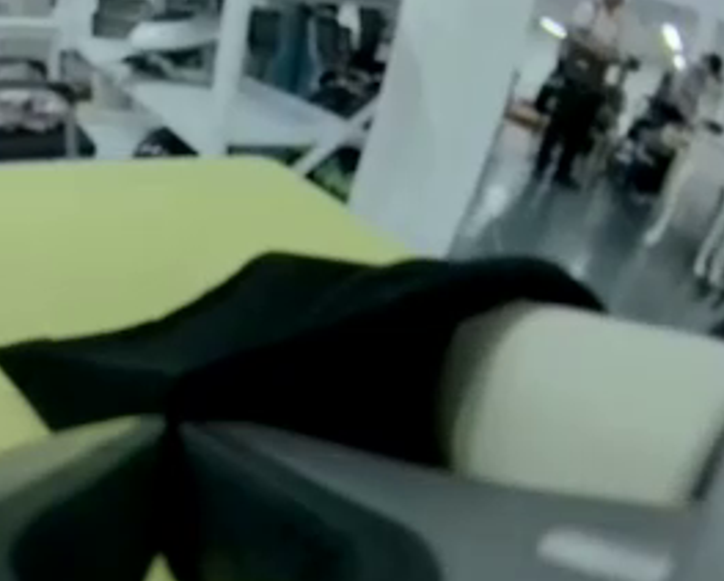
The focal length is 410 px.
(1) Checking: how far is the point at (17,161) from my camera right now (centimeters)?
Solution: 85.0 centimeters.
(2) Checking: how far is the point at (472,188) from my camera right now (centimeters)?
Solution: 118.9 centimeters.
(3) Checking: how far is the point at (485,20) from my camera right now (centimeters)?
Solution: 88.3 centimeters.
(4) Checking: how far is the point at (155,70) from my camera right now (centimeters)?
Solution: 110.8 centimeters.
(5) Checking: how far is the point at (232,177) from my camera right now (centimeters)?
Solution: 53.8 centimeters.
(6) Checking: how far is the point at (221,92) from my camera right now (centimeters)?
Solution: 75.3 centimeters.
